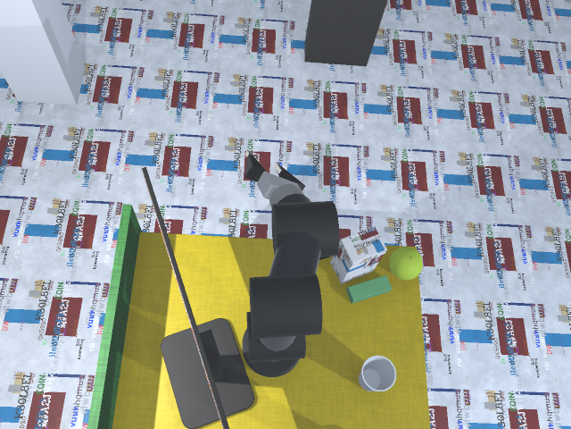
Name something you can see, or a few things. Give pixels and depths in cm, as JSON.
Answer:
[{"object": "block", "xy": [368, 289], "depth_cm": 140.6}, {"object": "cup", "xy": [377, 374], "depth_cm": 134.5}]

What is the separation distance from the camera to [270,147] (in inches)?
101.06

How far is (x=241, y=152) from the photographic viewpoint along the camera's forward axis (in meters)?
2.543

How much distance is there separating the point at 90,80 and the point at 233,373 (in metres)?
1.826

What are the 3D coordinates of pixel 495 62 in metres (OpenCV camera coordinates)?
(1.067, -0.772, 2.878)

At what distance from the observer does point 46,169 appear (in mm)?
2432

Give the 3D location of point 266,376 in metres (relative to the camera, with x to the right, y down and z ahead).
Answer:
(-0.045, 0.378, 1.323)

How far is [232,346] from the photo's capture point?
1.340m

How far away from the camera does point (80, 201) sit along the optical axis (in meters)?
2.384

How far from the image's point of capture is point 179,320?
1.365 meters

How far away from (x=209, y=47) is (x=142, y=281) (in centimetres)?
168.5

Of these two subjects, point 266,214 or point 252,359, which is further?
point 266,214

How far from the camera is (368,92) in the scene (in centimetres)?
273.6

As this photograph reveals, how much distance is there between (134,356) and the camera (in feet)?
4.338

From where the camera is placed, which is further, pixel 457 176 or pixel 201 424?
pixel 457 176

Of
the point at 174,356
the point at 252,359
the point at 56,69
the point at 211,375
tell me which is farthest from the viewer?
the point at 56,69

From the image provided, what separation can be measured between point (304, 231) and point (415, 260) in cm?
44.5

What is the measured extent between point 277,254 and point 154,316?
467mm
